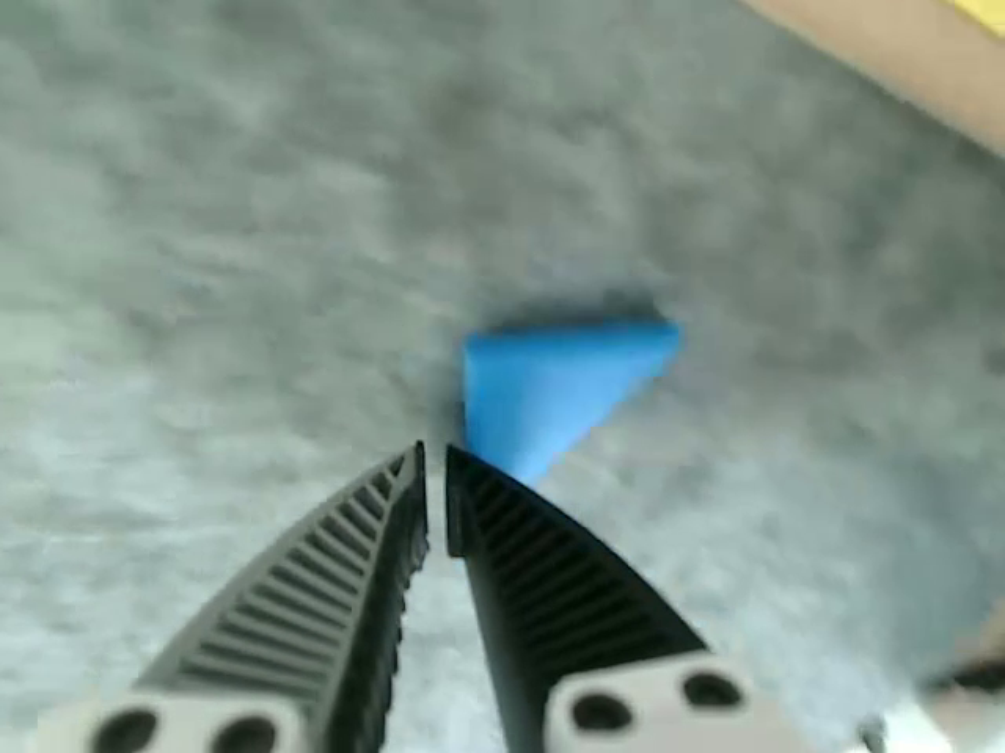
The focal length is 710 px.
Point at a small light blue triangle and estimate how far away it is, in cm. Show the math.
Location: (558, 385)
Edge pixels: (463, 442), (622, 305)
Span in pixels = sqrt((622 - 463)^2 + (442 - 305)^2) = 210 px
True span ≈ 3.6 cm
Depth = focal length * true span / span in pixels = 710 * 3.6 / 210 = 12.2 cm
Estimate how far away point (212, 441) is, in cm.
11.7
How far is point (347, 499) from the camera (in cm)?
10.6
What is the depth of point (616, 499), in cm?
13.8
